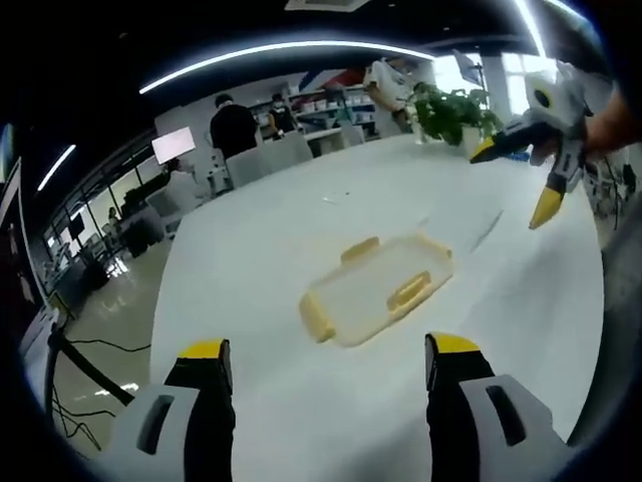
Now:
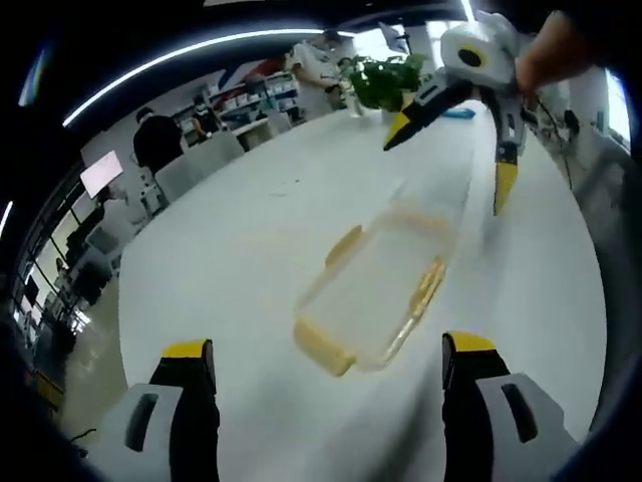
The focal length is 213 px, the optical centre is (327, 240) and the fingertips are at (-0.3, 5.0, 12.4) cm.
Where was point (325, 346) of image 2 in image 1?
[317, 317]
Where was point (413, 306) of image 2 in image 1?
[392, 306]
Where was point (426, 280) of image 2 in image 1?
[408, 289]
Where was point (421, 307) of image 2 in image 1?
[403, 310]
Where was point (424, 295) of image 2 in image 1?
[407, 301]
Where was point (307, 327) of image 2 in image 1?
[311, 301]
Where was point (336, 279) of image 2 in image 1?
[347, 274]
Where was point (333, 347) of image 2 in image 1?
[322, 318]
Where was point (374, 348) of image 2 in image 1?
[352, 331]
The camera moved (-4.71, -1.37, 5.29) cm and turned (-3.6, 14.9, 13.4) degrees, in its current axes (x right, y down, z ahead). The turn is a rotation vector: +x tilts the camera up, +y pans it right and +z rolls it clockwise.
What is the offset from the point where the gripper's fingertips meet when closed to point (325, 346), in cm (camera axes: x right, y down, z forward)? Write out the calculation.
Match in image 1: (317, 317)
Lens distortion: small
With the camera's turn undone = (317, 317) rotated by (3.6, -14.9, -13.4) degrees = (278, 311)
Parallax in x = 278 − 325 = -47 px
Pixels from centre = 278 − 327 = -49 px
Depth = (focal length × move right − pixels from centre × move ahead) / parallax = (213 × (-4.71) − (-49) × 5.29) / (-47) = (-1003.23 − (-259.21)) / (-47) = -744.02 / (-47) = 15.8 cm
Right of the camera ≈ -0.2 cm
Down from the camera ≈ 8.6 cm
From the fingertips = (right, down, depth) − fingertips = (-0.2, 8.6, 15.8) − (-0.3, 5.0, 12.4) = (0.1, 3.6, 3.4) cm
Between the fingers? no
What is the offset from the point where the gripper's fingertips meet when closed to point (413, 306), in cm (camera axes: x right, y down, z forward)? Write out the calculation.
Match in image 1: (392, 306)
Lens distortion: small
With the camera's turn undone = (392, 306) rotated by (3.6, -14.9, -13.4) degrees = (346, 279)
Parallax in x = 346 − 413 = -67 px
Pixels from centre = 346 − 327 = 19 px
Depth = (focal length × move right − pixels from centre × move ahead) / parallax = (213 × (-4.71) − 19 × 5.29) / (-67) = (-1003.23 − 100.51) / (-67) = -1103.74 / (-67) = 16.5 cm
Right of the camera ≈ 7.3 cm
Down from the camera ≈ 5.6 cm
From the fingertips = (right, down, depth) − fingertips = (7.3, 5.6, 16.5) − (-0.3, 5.0, 12.4) = (7.6, 0.6, 4.1) cm
Between the fingers? no
